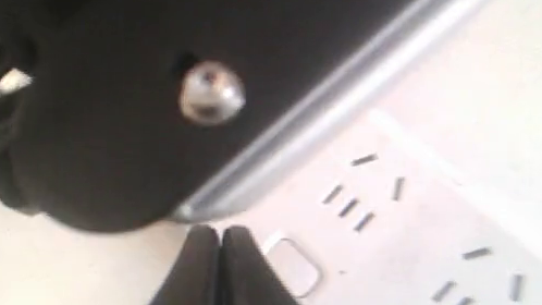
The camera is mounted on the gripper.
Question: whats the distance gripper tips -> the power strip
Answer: approx. 8.7 cm

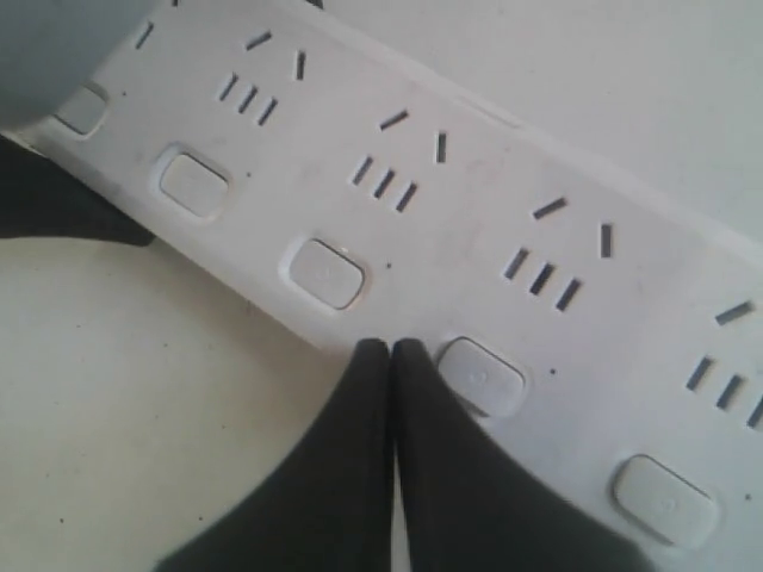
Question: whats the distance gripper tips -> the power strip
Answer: approx. 5.2 cm

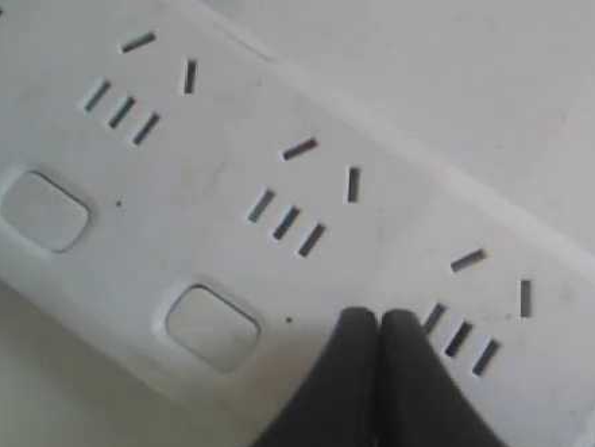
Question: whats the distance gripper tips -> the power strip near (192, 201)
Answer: approx. 5.9 cm

